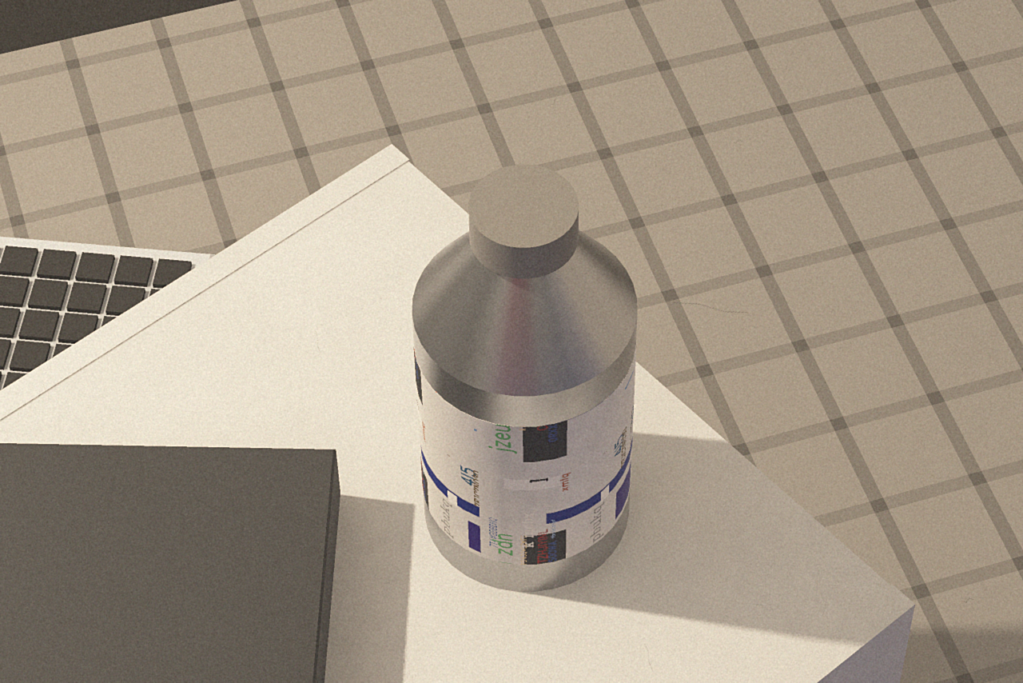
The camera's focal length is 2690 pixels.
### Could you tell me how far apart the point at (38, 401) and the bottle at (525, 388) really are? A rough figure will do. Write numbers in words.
Twenty centimetres.

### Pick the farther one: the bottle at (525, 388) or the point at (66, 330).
The point at (66, 330).

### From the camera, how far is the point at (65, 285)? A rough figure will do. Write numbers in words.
One hundred twenty-nine centimetres.

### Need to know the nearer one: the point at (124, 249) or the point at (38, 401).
The point at (38, 401).

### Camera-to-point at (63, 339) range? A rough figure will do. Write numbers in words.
One hundred twenty-seven centimetres.

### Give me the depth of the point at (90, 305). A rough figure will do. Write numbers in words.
One hundred twenty-nine centimetres.

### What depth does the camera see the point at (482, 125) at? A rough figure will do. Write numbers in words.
One hundred thirty-eight centimetres.

